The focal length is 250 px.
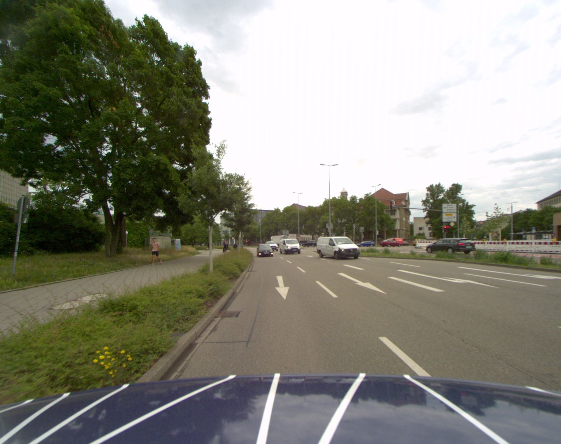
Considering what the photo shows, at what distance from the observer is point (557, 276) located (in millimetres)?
9427

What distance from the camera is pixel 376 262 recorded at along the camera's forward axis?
17415 mm

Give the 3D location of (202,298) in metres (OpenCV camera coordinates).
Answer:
(-1.80, 1.77, 5.69)

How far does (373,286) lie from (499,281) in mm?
4412

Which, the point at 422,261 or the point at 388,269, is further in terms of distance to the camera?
the point at 422,261

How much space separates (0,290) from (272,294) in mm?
8075

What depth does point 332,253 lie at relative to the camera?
2076 centimetres

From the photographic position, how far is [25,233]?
2154 cm

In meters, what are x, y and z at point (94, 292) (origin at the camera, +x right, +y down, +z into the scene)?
(-6.11, 2.30, 7.99)

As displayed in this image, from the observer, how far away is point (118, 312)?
4298mm

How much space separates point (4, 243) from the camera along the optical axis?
17.9m

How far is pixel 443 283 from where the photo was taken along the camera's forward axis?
8899 millimetres

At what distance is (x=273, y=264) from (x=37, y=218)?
72.7 ft

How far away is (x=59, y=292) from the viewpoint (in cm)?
784

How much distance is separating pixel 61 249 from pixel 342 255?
26954mm

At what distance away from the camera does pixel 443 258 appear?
54.3 feet

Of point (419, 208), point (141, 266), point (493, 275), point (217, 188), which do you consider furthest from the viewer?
point (419, 208)

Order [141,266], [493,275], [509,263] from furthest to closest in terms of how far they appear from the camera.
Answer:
[141,266] > [509,263] > [493,275]

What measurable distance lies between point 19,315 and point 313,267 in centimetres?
1314

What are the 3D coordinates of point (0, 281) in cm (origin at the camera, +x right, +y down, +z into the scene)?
(-915, 196, 800)

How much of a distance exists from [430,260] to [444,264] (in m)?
1.74

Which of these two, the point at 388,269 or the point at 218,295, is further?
the point at 388,269

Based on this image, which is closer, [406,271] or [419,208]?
[406,271]
